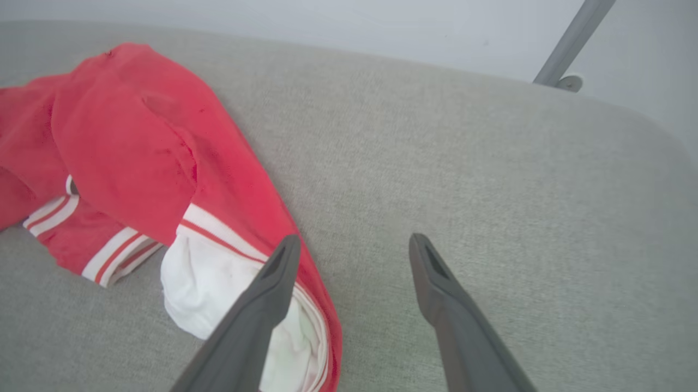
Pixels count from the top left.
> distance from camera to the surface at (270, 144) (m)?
0.248
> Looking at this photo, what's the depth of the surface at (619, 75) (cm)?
45.8
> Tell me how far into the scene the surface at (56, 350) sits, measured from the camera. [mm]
177
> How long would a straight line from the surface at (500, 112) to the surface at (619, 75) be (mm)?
386
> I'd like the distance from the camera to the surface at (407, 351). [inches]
6.9
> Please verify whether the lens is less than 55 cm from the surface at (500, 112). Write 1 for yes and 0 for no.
1
